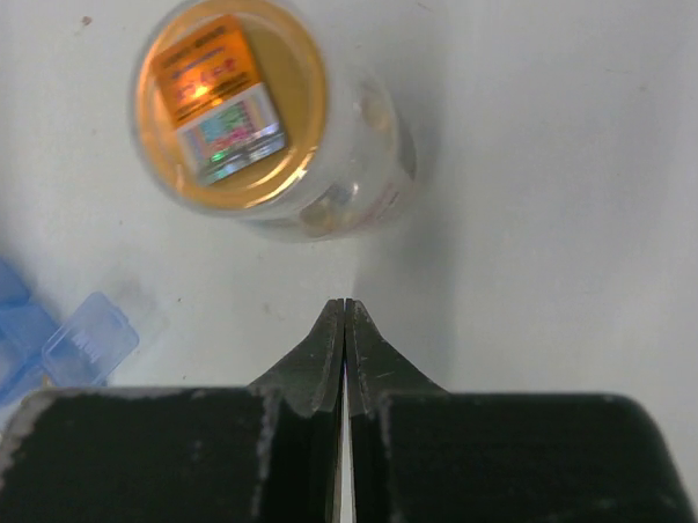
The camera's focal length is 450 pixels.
quick check: the surface at (168, 103) or the surface at (439, 91) closer to cam?
a. the surface at (168, 103) b. the surface at (439, 91)
a
So how far is the surface at (645, 149) from the surface at (439, 91)?
a. 6.9 centimeters b. 12.1 centimeters
a
6 centimeters — is the surface at (645, 149) closer than that to the camera?
a. No b. Yes
a
Quick one: depth of the surface at (70, 215)?
a. 19.9 centimeters b. 11.2 centimeters c. 6.3 centimeters d. 3.5 centimeters
a
What's the difference between how far the surface at (103, 39) is and how far the surface at (570, 293) is from the camera?
a. 5.4 centimeters b. 1.8 centimeters c. 3.8 centimeters d. 2.6 centimeters
c
